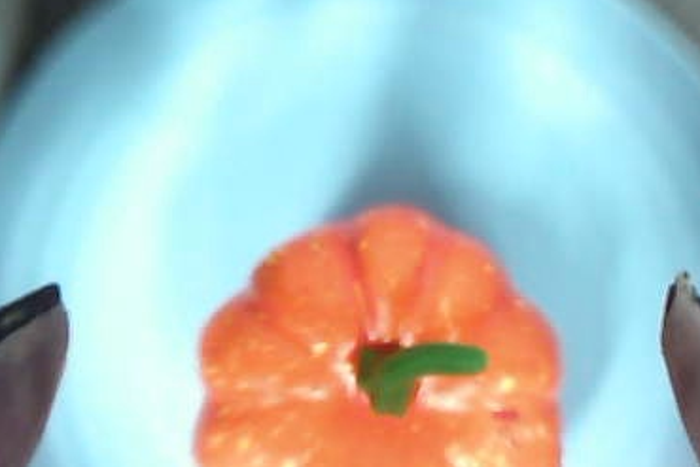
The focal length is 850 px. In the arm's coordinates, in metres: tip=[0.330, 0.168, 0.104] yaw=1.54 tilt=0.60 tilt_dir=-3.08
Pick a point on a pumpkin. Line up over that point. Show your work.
Pumpkin: pixel (381, 371)
Where the gripper would land: (377, 313)
Offset right in the picture ≈ 0.000 m
Offset up in the picture ≈ -0.011 m
Picture right, in the arm's axes = (cos(yaw), sin(yaw)) = (cos(1.54), sin(1.54)) = (0.031, 1.000)
Picture up, in the arm's axes = (-sin(yaw), cos(yaw)) = (-1.000, 0.031)
Move = offset right * picture right + offset up * picture up = 0.000 * (0.031, 1.000) + (-0.011) * (-1.000, 0.031) = (0.011, 0.000) m
New position = tip + move = (0.330, 0.168) + (0.011, 0.000) = (0.341, 0.168) m
Length of the move = sqrt(0.011^2 + 0.000^2) = 0.011 m
Already lined up (within 0.02 m)? 0.011 < 0.02, so yes
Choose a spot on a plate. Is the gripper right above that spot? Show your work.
Plate: pixel (309, 65)
Where the gripper would land: (377, 313)
Offset right in the picture ≈ -0.021 m
Offset up in the picture ≈ 0.067 m
Picture right, in the arm's axes = (cos(yaw), sin(yaw)) = (cos(1.54), sin(1.54)) = (0.031, 1.000)
Picture up, in the arm's axes = (-sin(yaw), cos(yaw)) = (-1.000, 0.031)
Move = offset right * picture right + offset up * picture up = -0.021 * (0.031, 1.000) + 0.067 * (-1.000, 0.031) = (-0.068, -0.019) m
New position = tip + move = (0.330, 0.168) + (-0.068, -0.019) = (0.262, 0.149) m
Length of the move = sqrt((-0.068)^2 + (-0.019)^2) = 0.071 m
Lined up (within 0.02 m)? 0.071 >= 0.02, so no
